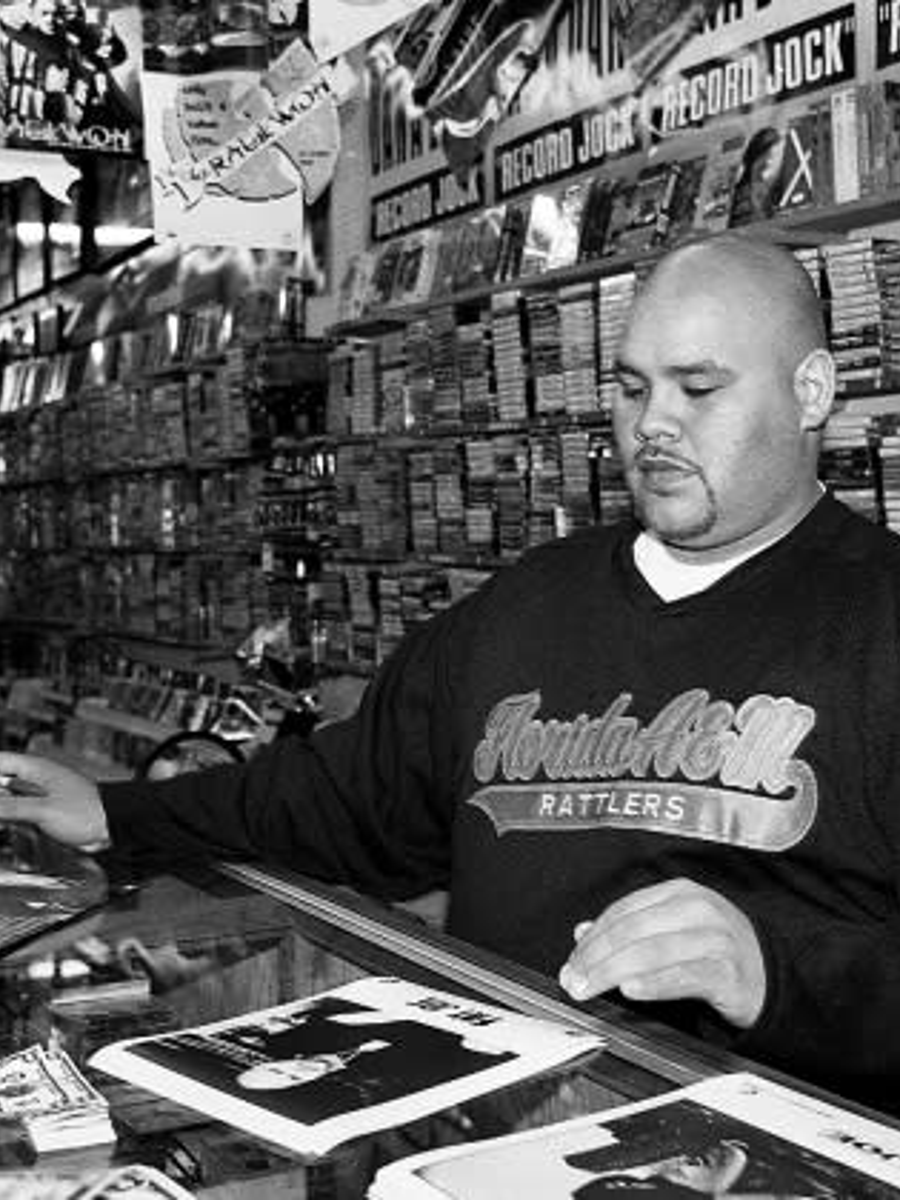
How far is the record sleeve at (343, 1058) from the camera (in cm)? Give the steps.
Edges: (89, 1064), (600, 1045)
Actual size: about 37.5 cm
Size in pixels = sqrt((600 - 89)^2 + (1064 - 1045)^2) = 511 px
Focal length: about 1680 px
Distance from the camera = focal length * actual size / size in pixels = 1680 * 37.5 / 511 = 123.3 cm
